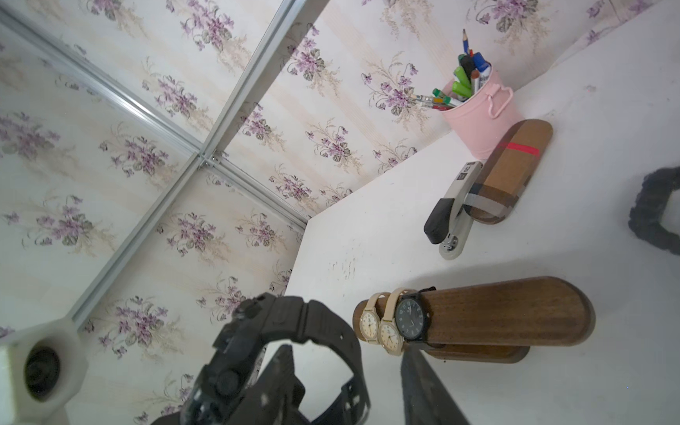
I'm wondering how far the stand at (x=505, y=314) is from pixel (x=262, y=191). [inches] 30.8
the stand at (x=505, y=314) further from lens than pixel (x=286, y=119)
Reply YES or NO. NO
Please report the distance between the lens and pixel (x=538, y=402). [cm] 24.7
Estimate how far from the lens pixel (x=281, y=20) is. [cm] 47.6
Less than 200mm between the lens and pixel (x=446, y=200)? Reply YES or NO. NO
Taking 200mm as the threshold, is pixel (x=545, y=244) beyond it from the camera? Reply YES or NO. YES
